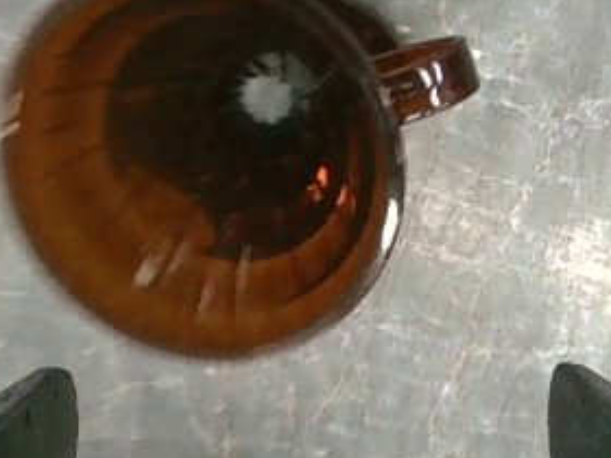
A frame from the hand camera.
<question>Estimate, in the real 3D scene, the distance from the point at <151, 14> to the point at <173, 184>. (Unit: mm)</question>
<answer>61mm</answer>
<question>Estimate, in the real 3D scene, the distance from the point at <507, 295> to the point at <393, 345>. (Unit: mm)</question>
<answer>44mm</answer>
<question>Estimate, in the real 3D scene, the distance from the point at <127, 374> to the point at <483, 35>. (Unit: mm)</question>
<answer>181mm</answer>
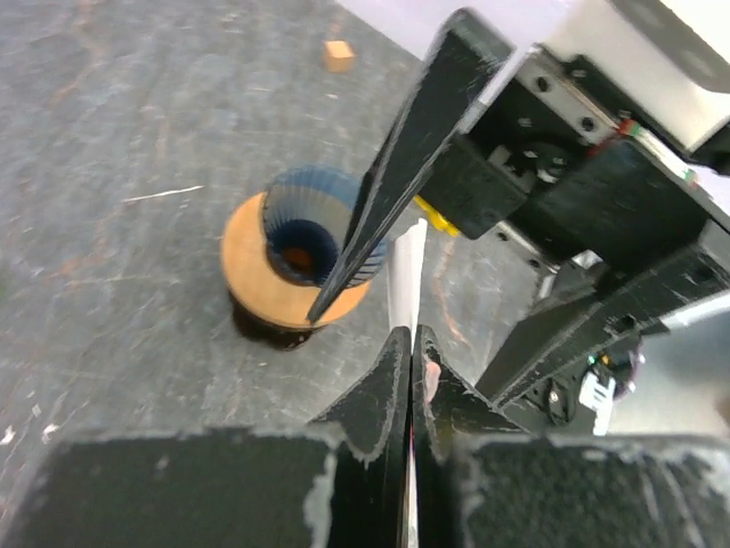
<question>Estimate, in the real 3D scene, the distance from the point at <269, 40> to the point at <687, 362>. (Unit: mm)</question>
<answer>666mm</answer>
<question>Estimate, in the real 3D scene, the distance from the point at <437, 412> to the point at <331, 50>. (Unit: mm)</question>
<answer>593mm</answer>
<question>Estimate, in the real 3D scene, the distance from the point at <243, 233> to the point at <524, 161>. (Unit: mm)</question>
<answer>257mm</answer>
